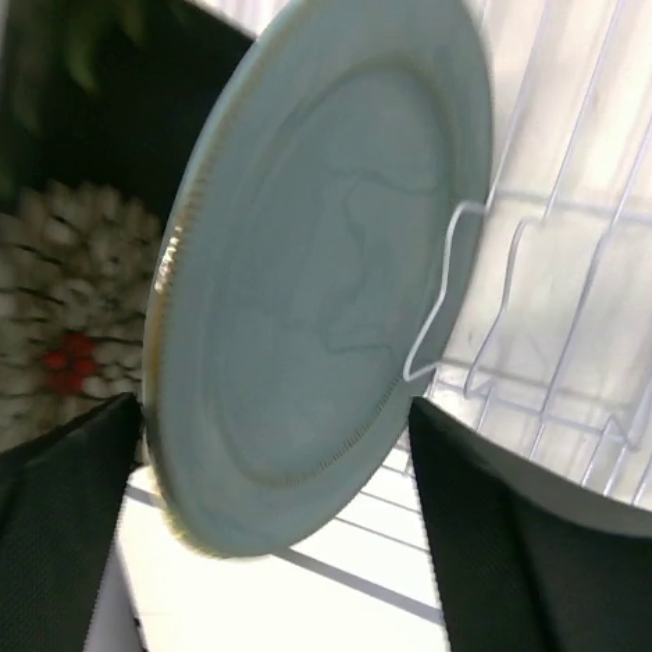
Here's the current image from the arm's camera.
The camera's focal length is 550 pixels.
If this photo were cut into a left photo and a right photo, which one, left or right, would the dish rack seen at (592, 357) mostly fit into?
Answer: right
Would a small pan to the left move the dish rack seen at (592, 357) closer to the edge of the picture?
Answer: yes
